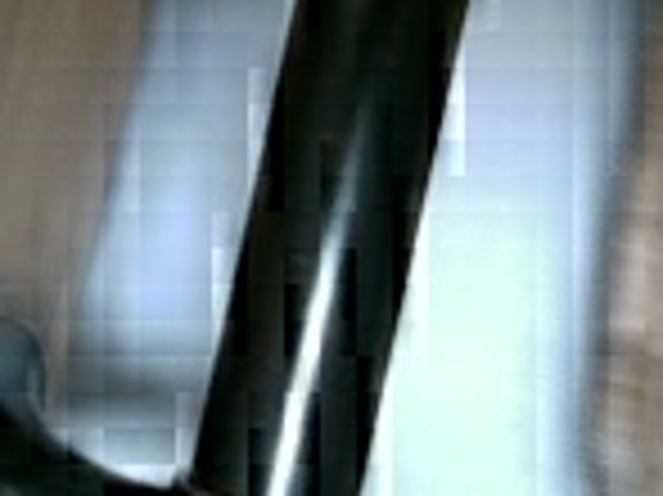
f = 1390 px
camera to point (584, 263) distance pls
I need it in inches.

10.1in

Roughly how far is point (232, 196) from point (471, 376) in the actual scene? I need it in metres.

0.055m

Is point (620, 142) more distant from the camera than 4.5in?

yes

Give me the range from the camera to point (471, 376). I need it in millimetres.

258mm

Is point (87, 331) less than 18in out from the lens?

yes

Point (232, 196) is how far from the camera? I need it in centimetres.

25.9cm

